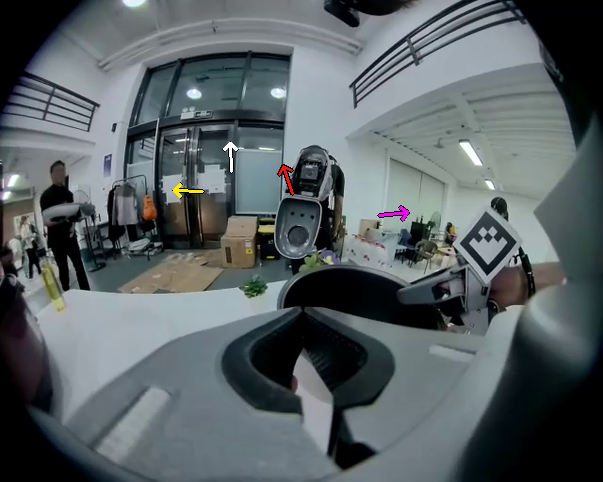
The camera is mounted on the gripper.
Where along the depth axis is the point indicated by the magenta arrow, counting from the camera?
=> 3.30 metres.
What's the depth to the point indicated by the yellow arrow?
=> 2.15 metres.
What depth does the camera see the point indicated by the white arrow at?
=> 2.20 metres.
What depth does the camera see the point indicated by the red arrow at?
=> 2.42 metres.
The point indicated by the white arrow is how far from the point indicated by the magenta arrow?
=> 4.49 metres.
